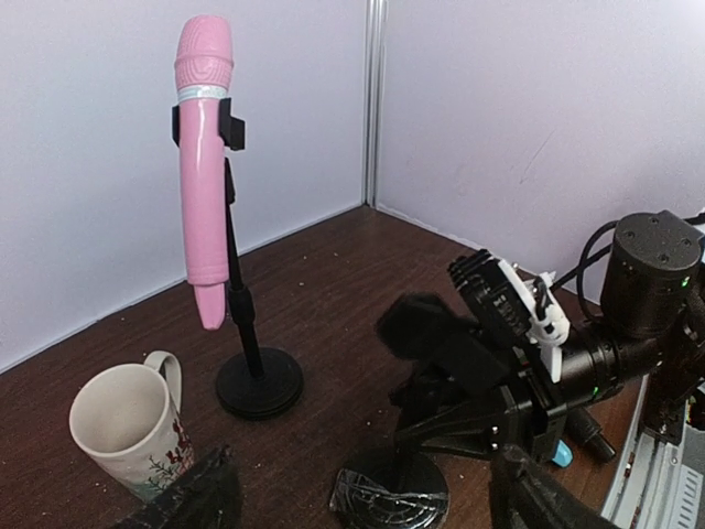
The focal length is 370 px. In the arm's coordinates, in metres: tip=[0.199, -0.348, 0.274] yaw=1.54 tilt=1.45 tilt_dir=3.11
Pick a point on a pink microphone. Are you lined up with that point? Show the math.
Pink microphone: at (204, 55)
Going straight down, the gripper lands: below the picture
Offset right in the picture: about -0.115 m
Offset up in the picture: about 0.205 m
Picture right, in the arm's axes = (cos(yaw), sin(yaw)) = (cos(1.54), sin(1.54)) = (0.031, 1.000)
Picture up, in the arm's axes = (-sin(yaw), cos(yaw)) = (-1.000, 0.031)
Move = offset right * picture right + offset up * picture up = -0.115 * (0.031, 1.000) + 0.205 * (-1.000, 0.031) = (-0.209, -0.109) m
Target = tip + move = (0.199, -0.348) + (-0.209, -0.109) = (-0.010, -0.457) m
Length of the move = sqrt((-0.209)^2 + (-0.109)^2) = 0.236 m
Lined up (within 0.02 m)? 0.236 >= 0.02, so no
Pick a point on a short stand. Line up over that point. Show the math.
Short stand: at (260, 380)
Going straight down, the gripper lands: below the picture
Offset right in the picture: about -0.120 m
Offset up in the picture: about 0.240 m
Picture right, in the arm's axes = (cos(yaw), sin(yaw)) = (cos(1.54), sin(1.54)) = (0.031, 1.000)
Picture up, in the arm's axes = (-sin(yaw), cos(yaw)) = (-1.000, 0.031)
Move = offset right * picture right + offset up * picture up = -0.120 * (0.031, 1.000) + 0.240 * (-1.000, 0.031) = (-0.244, -0.113) m
Target = tip + move = (0.199, -0.348) + (-0.244, -0.113) = (-0.045, -0.461) m
Length of the move = sqrt((-0.244)^2 + (-0.113)^2) = 0.269 m
Lined up already (within 0.02 m)? 0.269 >= 0.02, so no
